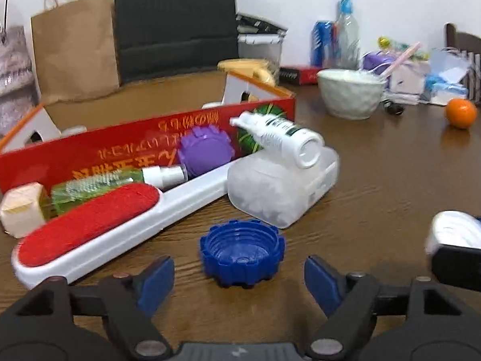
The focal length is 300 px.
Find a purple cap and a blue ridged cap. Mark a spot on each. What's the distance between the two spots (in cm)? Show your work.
Purple cap: at (205, 150), depth ≈ 27.2 cm
Blue ridged cap: at (242, 252), depth ≈ 18.7 cm
Difference in the image plane ≈ 8.2 cm
Depth difference = 27.2 − 18.7 = 8.5 cm
Distance = √(difference in the image plane² + depth difference²) = √(8.2² + 8.5²) = 11.8 cm
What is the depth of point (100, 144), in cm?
25.6
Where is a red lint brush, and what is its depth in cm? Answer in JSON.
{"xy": [101, 224], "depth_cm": 19.2}
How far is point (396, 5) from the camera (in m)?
0.736
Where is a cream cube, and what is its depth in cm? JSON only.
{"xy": [21, 210], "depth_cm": 21.2}
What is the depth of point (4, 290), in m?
0.167
